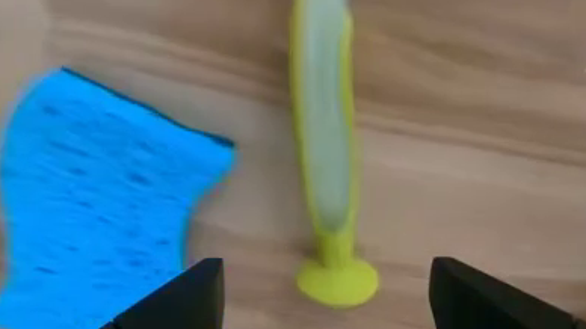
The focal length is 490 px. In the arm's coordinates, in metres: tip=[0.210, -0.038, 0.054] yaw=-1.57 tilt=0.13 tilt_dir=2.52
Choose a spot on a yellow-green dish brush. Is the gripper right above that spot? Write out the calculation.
Yellow-green dish brush: at (325, 147)
Going straight down, the gripper lands at: (335, 165)
Gap right in the picture ≈ -0.003 m
Gap up in the picture ≈ 0.006 m
Picture right, in the arm's axes = (cos(yaw), sin(yaw)) = (cos(-1.57), sin(-1.57)) = (0.001, -1.000)
Picture up, in the arm's axes = (-sin(yaw), cos(yaw)) = (1.000, 0.001)
Move = gap right × picture right + gap up × picture up = -0.003 × (0.001, -1.000) + 0.006 × (1.000, 0.001) = (0.006, 0.003) m
Target = tip + move = (0.210, -0.038) + (0.006, 0.003) = (0.216, -0.035) m
Length of the move = √(0.006² + 0.003²) = 0.007 m
Lined up (within 0.02 m)? 0.007 < 0.02, so yes
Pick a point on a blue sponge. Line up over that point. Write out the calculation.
Blue sponge: at (106, 245)
Going straight down, the gripper lands at: (335, 165)
Gap right in the picture ≈ -0.078 m
Gap up in the picture ≈ -0.029 m
Picture right, in the arm's axes = (cos(yaw), sin(yaw)) = (cos(-1.57), sin(-1.57)) = (0.001, -1.000)
Picture up, in the arm's axes = (-sin(yaw), cos(yaw)) = (1.000, 0.001)
Move = gap right × picture right + gap up × picture up = -0.078 × (0.001, -1.000) + (-0.029) × (1.000, 0.001) = (-0.029, 0.078) m
Target = tip + move = (0.210, -0.038) + (-0.029, 0.078) = (0.181, 0.040) m
Length of the move = √((-0.029)² + 0.078²) = 0.083 m
Lined up already (within 0.02 m)? 0.083 ≥ 0.02, so no
